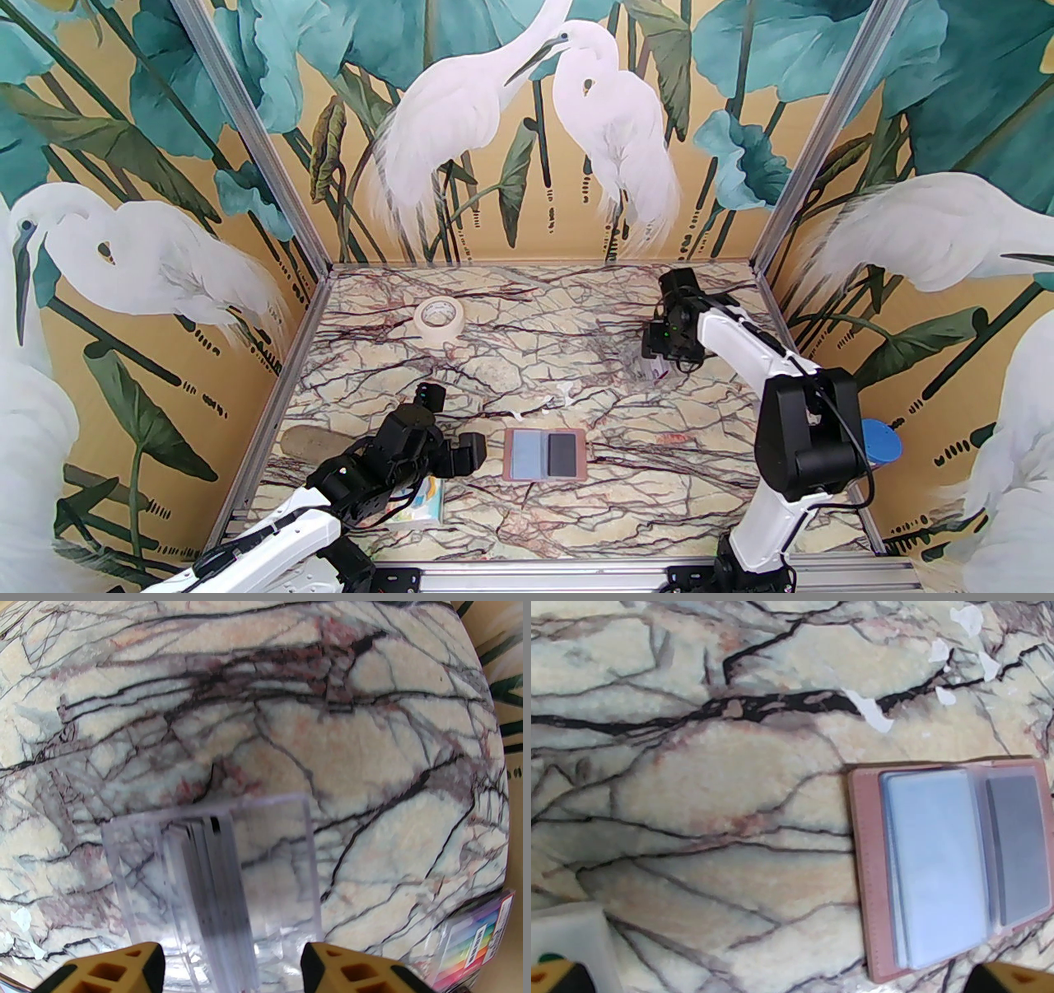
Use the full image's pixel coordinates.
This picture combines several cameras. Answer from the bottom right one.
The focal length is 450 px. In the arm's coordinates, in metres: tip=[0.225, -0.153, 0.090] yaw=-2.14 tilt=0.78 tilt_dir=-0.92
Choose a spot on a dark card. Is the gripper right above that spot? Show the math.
Dark card: at (1016, 853)
Spot straight below the gripper: (689, 936)
Offset right in the image: about 0.183 m
Offset up in the image: about 0.032 m
Image right, in the arm's axes = (cos(yaw), sin(yaw)) = (cos(-2.14), sin(-2.14)) = (-0.539, -0.842)
Image up, in the arm's axes = (-sin(yaw), cos(yaw)) = (0.842, -0.539)
Move = offset right * image right + offset up * image up = 0.183 * (-0.539, -0.842) + 0.032 * (0.842, -0.539) = (-0.072, -0.171) m
New position = tip + move = (0.225, -0.153) + (-0.072, -0.171) = (0.153, -0.324) m
Distance to move = sqrt((-0.072)^2 + (-0.171)^2) = 0.186 m
Lined up (within 0.02 m)? 0.186 >= 0.02, so no
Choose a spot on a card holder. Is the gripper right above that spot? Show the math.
Card holder: at (873, 873)
Spot straight below the gripper: (689, 936)
Offset right in the image: about 0.082 m
Offset up in the image: about 0.025 m
Image right, in the arm's axes = (cos(yaw), sin(yaw)) = (cos(-2.14), sin(-2.14)) = (-0.539, -0.842)
Image up, in the arm's axes = (-sin(yaw), cos(yaw)) = (0.842, -0.539)
Move = offset right * image right + offset up * image up = 0.082 * (-0.539, -0.842) + 0.025 * (0.842, -0.539) = (-0.023, -0.083) m
New position = tip + move = (0.225, -0.153) + (-0.023, -0.083) = (0.202, -0.236) m
Distance to move = sqrt((-0.023)^2 + (-0.083)^2) = 0.086 m
Lined up (within 0.02 m)? 0.086 >= 0.02, so no
